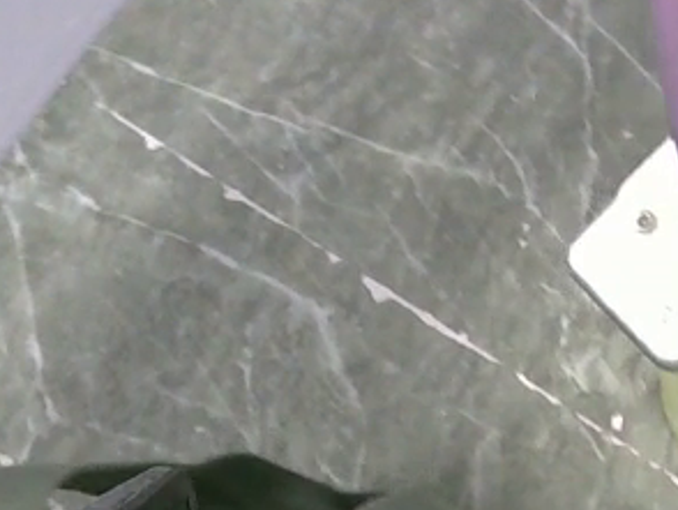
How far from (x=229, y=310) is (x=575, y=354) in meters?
0.22

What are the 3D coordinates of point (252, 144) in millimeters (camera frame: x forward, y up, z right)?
(617, 71, -55)

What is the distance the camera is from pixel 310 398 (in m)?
0.54

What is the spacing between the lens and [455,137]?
579 mm

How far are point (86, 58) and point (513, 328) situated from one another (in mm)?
362

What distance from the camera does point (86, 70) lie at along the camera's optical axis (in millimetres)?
674

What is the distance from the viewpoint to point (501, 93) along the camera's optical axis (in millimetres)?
581

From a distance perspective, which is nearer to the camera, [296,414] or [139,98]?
[296,414]

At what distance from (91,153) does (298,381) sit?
0.23m

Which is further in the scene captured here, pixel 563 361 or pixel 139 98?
pixel 139 98

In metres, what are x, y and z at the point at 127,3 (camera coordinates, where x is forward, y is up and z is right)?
(0.686, 0.174, -0.146)

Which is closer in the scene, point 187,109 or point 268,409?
point 268,409

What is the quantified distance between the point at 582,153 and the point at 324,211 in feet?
0.54

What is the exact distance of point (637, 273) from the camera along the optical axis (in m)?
0.20

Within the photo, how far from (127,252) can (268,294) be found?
0.10 metres

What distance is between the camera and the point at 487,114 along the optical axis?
57.9 centimetres

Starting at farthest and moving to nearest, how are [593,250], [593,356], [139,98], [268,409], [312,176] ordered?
1. [139,98]
2. [312,176]
3. [268,409]
4. [593,356]
5. [593,250]

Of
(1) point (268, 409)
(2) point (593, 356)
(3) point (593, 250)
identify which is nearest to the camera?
(3) point (593, 250)

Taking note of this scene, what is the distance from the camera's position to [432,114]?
589 mm

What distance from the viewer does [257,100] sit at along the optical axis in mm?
628

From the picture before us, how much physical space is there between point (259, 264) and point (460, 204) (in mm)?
132

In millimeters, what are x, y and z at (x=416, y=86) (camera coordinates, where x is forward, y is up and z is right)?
(599, 107, 51)

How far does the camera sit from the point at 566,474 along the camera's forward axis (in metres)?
0.48
